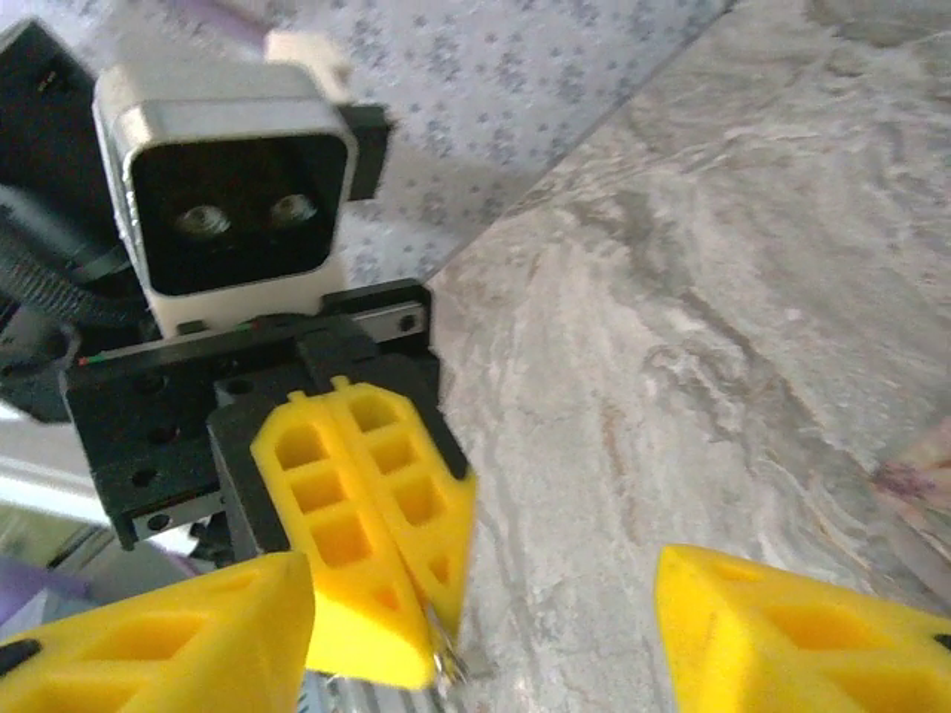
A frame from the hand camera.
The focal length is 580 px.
Q: In the wrist camera image, what side-to-side and up-down translation aligns the tool tip with the key at x=449, y=657?
A. 6 millimeters left / 29 millimeters down
B. 6 millimeters left / 29 millimeters up
A: A
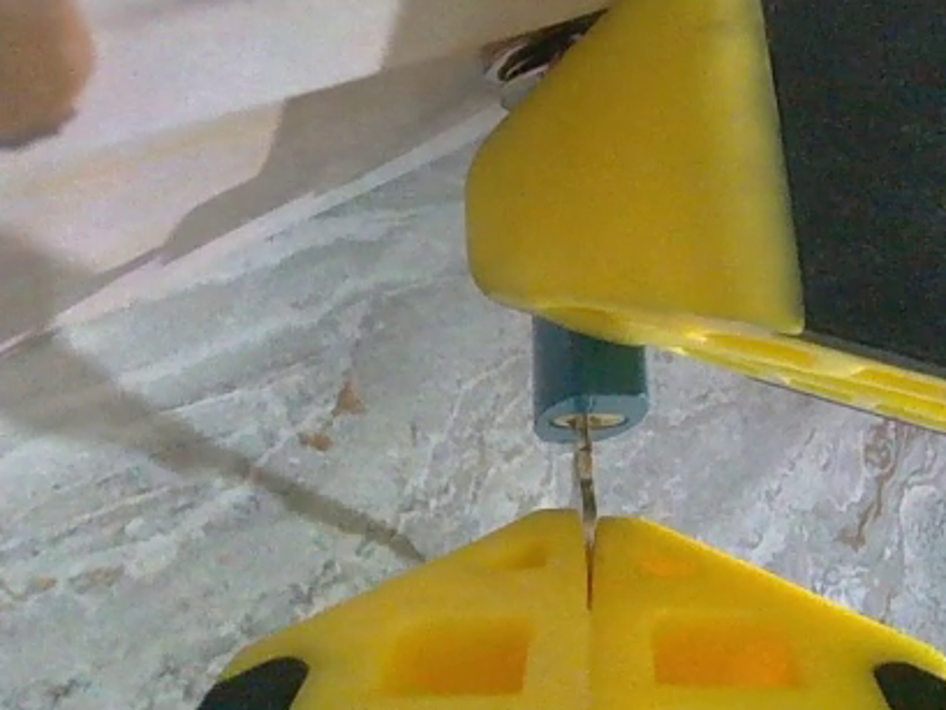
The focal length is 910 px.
Q: In the wrist camera image, what side-to-side and up-down translation aligns the tool tip with the padlock at x=590, y=378? Measure in millimeters. No need to be exact.
A: 0 millimeters right / 17 millimeters up
